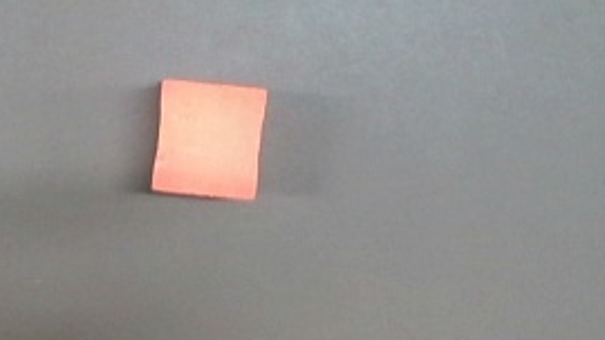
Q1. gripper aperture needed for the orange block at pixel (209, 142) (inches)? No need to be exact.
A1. 2

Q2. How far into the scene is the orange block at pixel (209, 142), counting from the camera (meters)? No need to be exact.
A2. 0.49

